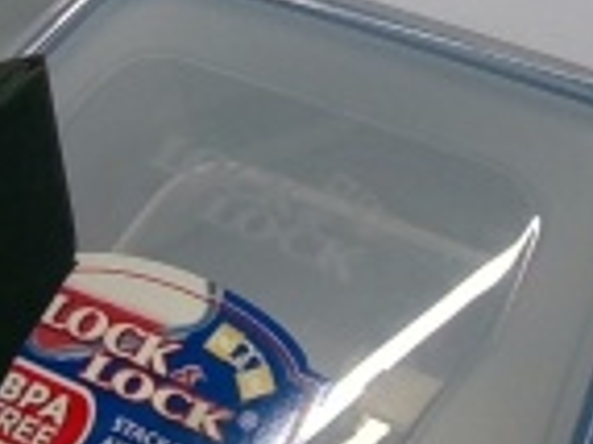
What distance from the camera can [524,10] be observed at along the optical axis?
0.858ft

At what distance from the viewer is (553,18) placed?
0.258 meters

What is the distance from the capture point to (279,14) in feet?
0.562

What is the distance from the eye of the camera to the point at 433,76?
6.38 inches

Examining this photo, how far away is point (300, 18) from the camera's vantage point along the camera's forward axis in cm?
17.0
